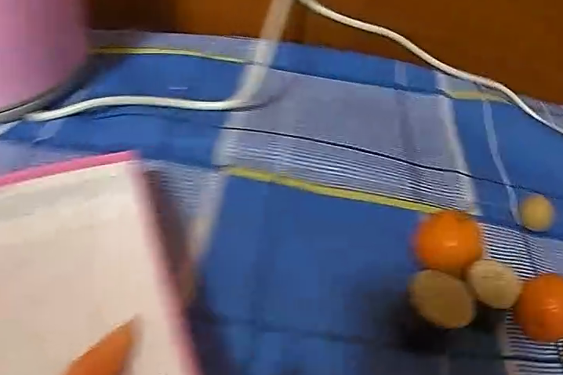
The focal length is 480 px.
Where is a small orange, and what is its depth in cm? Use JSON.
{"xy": [450, 237], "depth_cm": 25.5}
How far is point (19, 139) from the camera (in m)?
0.271
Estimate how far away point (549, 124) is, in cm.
39.1
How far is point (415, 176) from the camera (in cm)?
32.7
